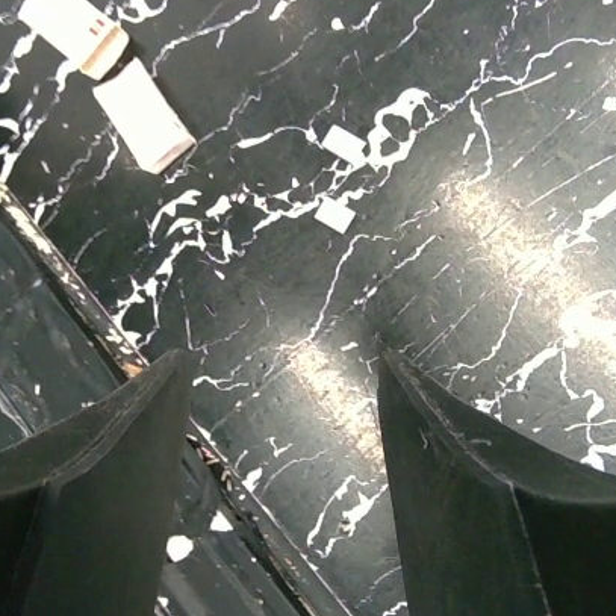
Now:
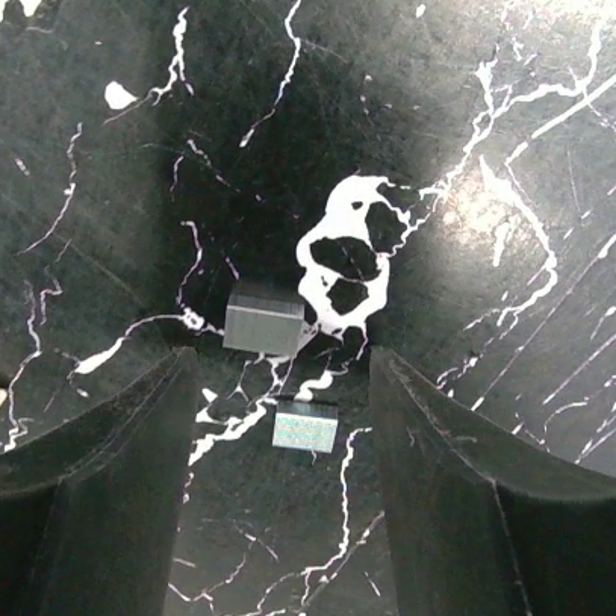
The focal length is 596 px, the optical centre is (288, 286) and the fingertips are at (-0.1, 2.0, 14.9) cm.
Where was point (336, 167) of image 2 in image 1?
[409, 82]
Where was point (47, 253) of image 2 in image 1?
[266, 78]
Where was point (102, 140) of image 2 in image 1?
[320, 37]
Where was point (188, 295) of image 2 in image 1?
[316, 121]
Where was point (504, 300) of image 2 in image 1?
[462, 176]
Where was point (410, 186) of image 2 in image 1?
[438, 101]
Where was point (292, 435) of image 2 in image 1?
[328, 213]
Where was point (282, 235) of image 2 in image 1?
[373, 105]
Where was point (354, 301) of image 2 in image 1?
[391, 151]
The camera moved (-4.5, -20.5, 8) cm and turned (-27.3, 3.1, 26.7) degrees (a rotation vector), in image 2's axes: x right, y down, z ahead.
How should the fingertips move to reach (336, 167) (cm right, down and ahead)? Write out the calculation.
Same point in image 1: (409, 82)
Lens distortion: small
Without the rotation = (409, 82) rotated by (27.3, -3.1, -26.7) degrees = (190, -365)
Disparity in y = -365 - 167 = -532 px
Pixels from centre = -365 - 286 = -651 px
Depth = (focal length * move down - pixels from centre * move ahead) / disparity = (596 * (-20.5) - (-651) * 8) / (-532) = (-12218 - (-5208)) / (-532) = -7010 / (-532) = 13.2 cm
Right of the camera = (x - centre x) * depth / focal length = (336 - 288) * 13.2 / 596 = 1.1 cm
Down from the camera = (y - centre y) * depth / focal length = (167 - 286) * 13.2 / 596 = -2.6 cm
From the fingertips = (right, down, depth) - fingertips = (1.1, -2.6, 13.2) - (-0.1, 2.0, 14.9) = (1.2, -4.6, -1.7) cm
Between the fingers? no
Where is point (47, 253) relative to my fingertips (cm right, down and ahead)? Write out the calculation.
Same point in image 1: (266, 78)
Lens distortion: small
Without the rotation = (266, 78) rotated by (27.3, -3.1, -26.7) degrees = (14, -273)
Disparity in y = -273 - 253 = -526 px
Pixels from centre = -273 - 286 = -559 px
Depth = (focal length * move down - pixels from centre * move ahead) / disparity = (596 * (-20.5) - (-559) * 8) / (-526) = (-12218 - (-4472)) / (-526) = -7746 / (-526) = 14.7 cm
Right of the camera = (x - centre x) * depth / focal length = (47 - 288) * 14.7 / 596 = -5.9 cm
Down from the camera = (y - centre y) * depth / focal length = (253 - 286) * 14.7 / 596 = -0.8 cm
From the fingertips = (right, down, depth) - fingertips = (-5.9, -0.8, 14.7) - (-0.1, 2.0, 14.9) = (-5.8, -2.8, -0.2) cm
Between the fingers? no
